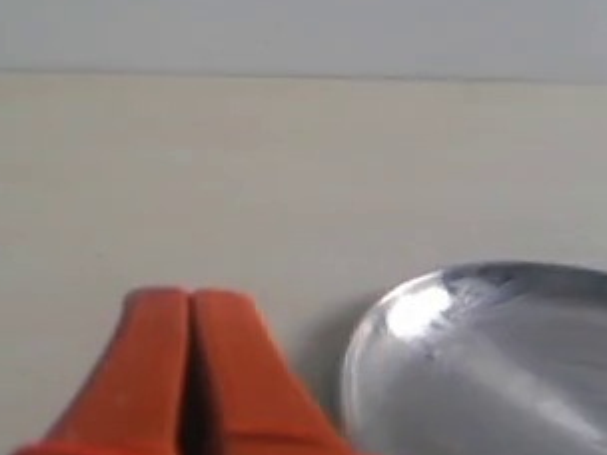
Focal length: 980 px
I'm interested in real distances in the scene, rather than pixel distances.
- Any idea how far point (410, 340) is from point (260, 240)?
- Somewhere around 102 millimetres.
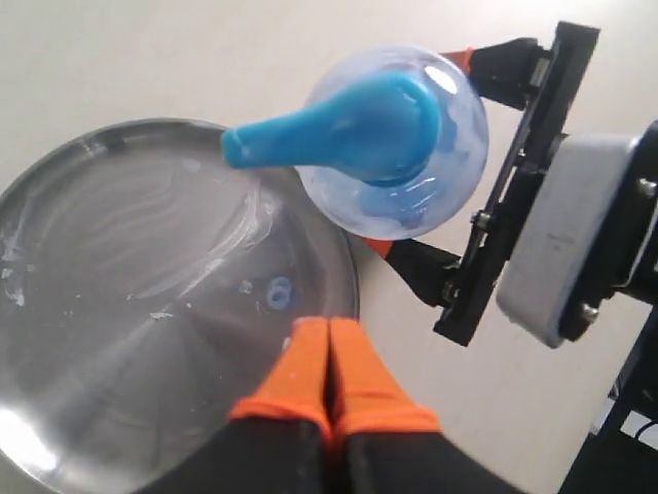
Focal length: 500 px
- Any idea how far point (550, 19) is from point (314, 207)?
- Somewhere around 284 millimetres.
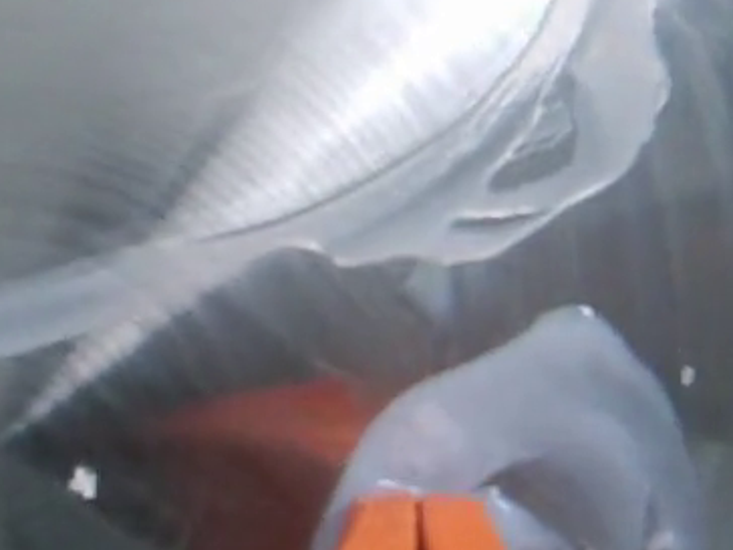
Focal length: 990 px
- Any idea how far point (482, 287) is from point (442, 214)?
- Somewhere around 10 millimetres.
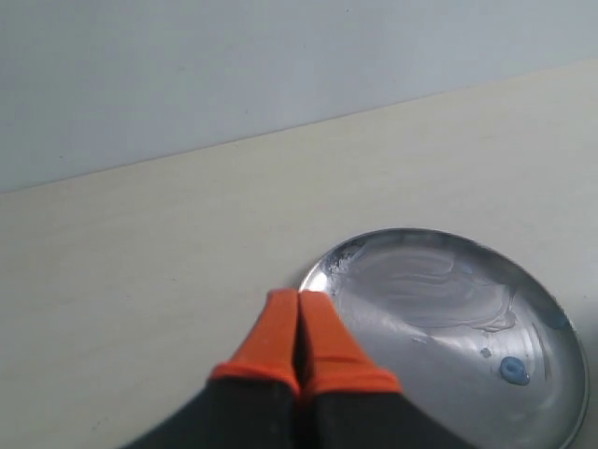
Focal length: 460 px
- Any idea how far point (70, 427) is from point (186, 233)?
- Somewhere around 225 millimetres.
